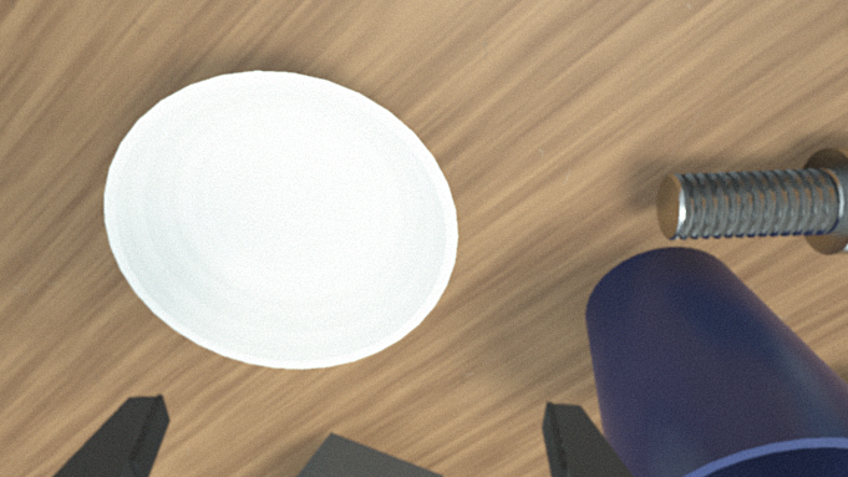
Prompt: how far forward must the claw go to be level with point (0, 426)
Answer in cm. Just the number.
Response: 9.0

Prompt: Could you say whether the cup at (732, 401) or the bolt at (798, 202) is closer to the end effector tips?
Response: cup

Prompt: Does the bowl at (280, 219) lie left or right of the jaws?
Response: left

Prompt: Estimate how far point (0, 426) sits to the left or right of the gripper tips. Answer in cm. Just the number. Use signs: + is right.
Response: -15.5

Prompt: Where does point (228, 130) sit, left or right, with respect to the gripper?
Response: left

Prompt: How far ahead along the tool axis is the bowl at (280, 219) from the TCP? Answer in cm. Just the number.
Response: 9.1

